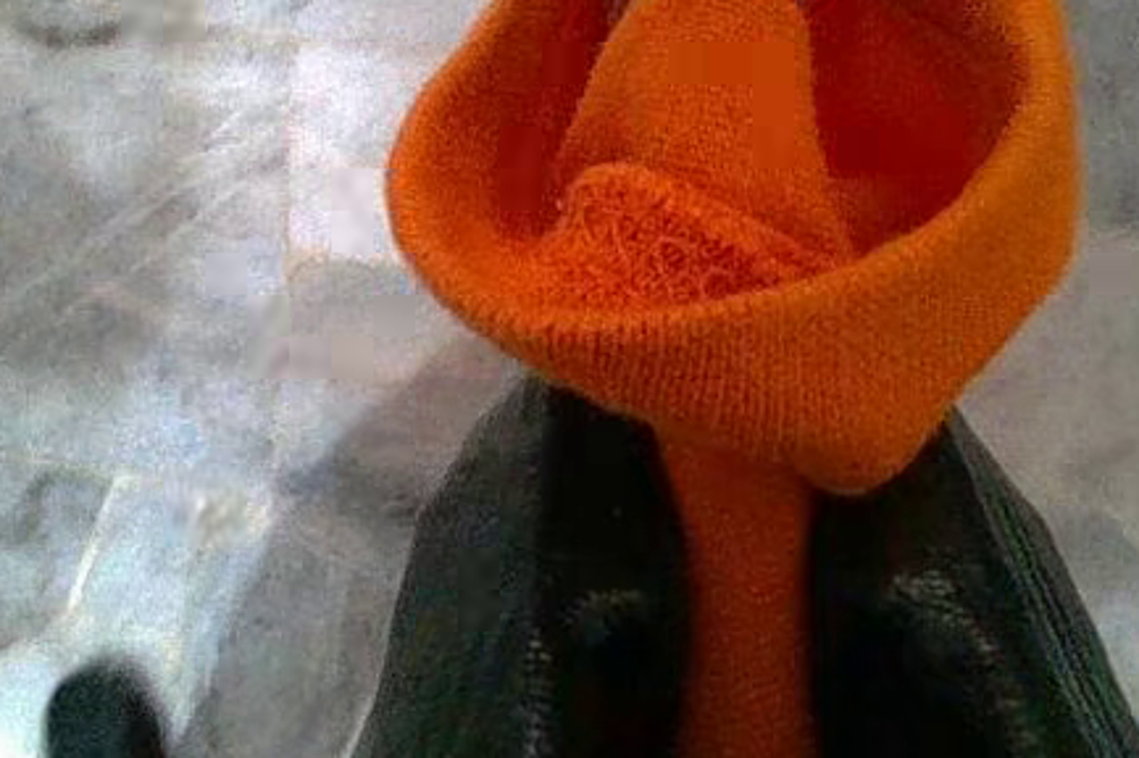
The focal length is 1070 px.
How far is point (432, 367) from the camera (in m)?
0.699
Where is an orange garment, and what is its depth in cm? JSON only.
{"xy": [756, 219], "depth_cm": 6.5}
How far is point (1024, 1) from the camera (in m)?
0.071
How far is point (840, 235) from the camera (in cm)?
6.6
